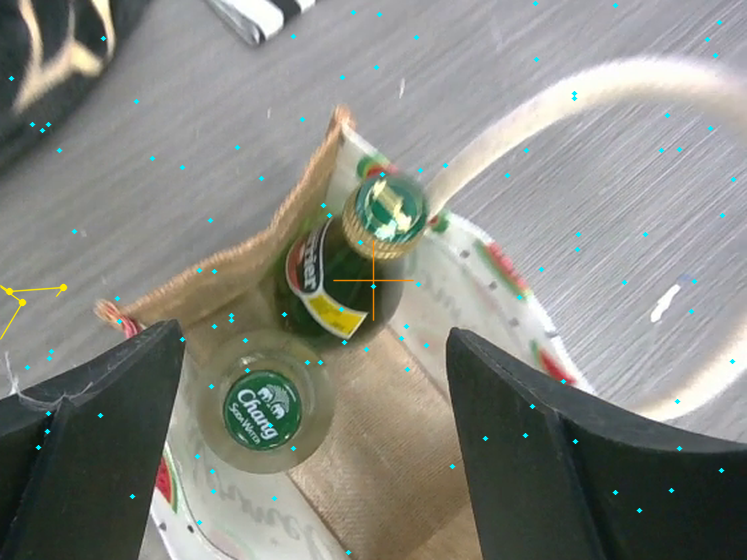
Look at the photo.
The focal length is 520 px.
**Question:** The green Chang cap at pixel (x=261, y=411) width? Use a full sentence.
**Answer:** The estimated width of the green Chang cap at pixel (x=261, y=411) is 0.026m.

